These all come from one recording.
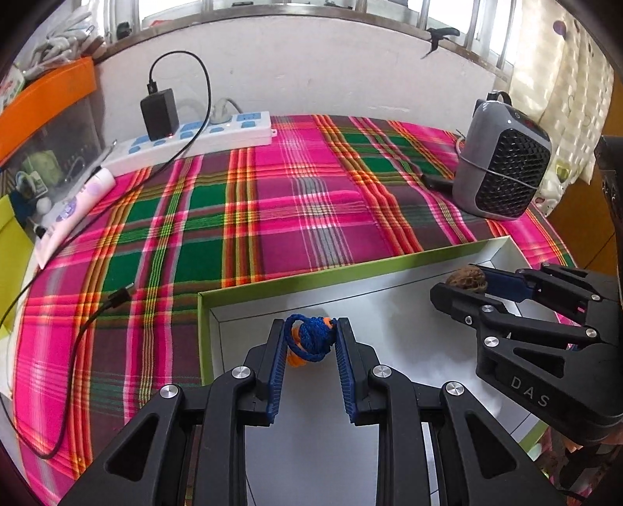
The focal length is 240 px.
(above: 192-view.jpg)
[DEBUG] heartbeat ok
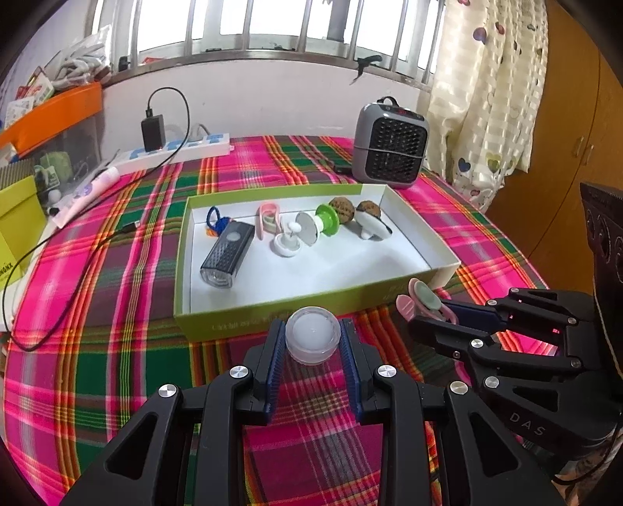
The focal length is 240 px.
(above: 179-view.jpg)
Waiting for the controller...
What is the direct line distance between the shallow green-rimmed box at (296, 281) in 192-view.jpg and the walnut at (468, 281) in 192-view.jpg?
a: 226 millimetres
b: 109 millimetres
b
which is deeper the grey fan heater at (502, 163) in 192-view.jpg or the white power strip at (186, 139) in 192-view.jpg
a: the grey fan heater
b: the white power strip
b
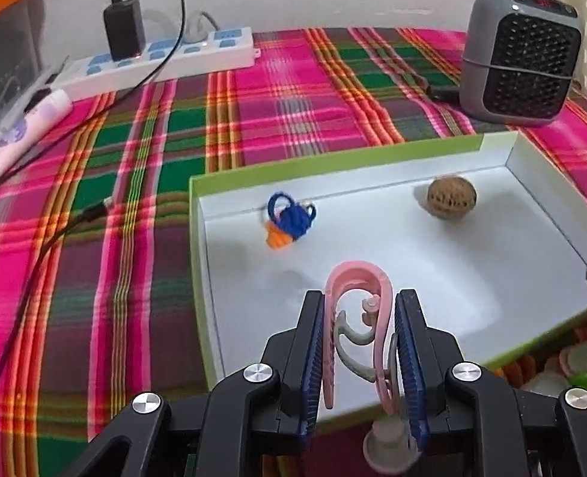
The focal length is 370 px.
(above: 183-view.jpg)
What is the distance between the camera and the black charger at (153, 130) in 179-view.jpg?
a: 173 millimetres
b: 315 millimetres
b
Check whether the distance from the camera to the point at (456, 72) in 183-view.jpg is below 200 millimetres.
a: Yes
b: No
b
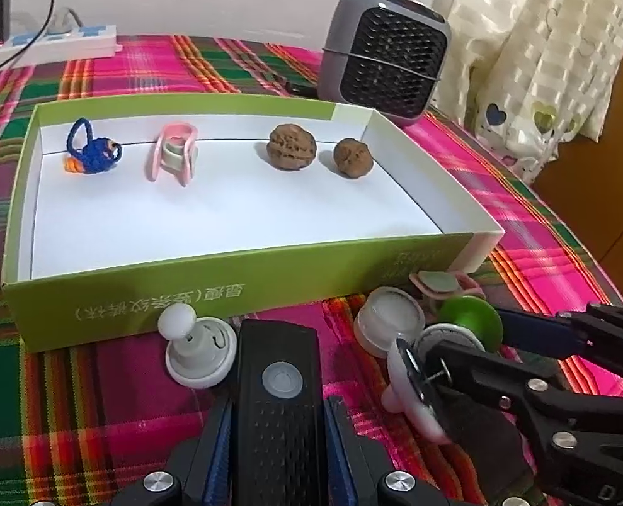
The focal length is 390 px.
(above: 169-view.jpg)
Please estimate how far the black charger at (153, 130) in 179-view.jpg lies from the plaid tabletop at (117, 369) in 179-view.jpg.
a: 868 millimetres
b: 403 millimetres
b
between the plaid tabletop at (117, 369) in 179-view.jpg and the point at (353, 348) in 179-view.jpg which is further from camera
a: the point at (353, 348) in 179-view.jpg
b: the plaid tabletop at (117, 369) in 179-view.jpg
b
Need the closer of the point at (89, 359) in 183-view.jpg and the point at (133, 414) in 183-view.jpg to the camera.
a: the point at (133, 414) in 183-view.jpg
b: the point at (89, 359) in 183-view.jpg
a
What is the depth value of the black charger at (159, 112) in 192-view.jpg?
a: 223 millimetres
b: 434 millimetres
a
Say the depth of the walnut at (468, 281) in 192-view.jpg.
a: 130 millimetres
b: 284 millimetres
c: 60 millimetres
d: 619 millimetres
a
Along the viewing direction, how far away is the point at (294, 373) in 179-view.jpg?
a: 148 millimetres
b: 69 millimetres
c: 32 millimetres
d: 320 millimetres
a
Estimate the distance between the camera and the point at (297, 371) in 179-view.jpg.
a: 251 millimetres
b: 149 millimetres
b
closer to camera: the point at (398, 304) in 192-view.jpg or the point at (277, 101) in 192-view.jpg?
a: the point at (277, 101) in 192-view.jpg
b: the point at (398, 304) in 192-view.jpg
b
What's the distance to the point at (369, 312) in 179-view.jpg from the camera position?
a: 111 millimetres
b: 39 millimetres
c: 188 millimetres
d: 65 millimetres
c
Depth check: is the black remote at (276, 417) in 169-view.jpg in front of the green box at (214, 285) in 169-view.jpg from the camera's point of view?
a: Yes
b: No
a
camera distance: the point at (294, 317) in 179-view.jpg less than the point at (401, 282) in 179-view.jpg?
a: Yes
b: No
a
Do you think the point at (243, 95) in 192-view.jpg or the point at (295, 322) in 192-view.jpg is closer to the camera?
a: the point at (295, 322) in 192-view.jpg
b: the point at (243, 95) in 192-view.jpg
a
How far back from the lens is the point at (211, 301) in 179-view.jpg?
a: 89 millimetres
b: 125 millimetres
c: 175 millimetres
c
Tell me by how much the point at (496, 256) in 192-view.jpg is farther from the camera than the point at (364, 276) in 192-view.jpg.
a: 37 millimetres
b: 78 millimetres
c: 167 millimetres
a
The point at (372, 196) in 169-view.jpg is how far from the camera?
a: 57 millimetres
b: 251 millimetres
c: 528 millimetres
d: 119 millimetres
b
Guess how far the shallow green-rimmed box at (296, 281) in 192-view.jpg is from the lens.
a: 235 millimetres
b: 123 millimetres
b
